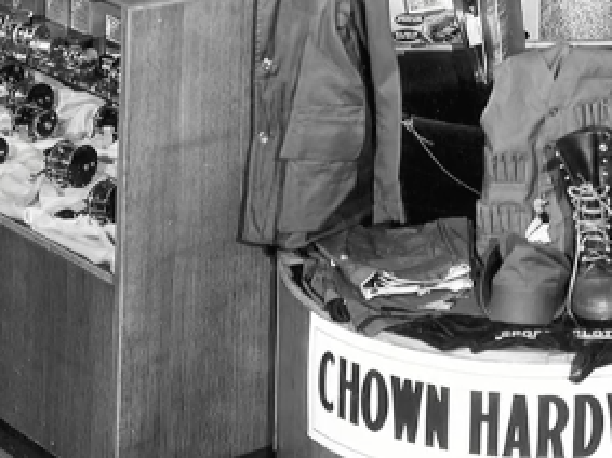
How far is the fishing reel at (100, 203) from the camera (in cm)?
498.8
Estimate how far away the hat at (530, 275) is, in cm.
459.0
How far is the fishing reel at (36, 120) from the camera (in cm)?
544.9
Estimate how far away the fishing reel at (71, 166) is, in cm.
521.9
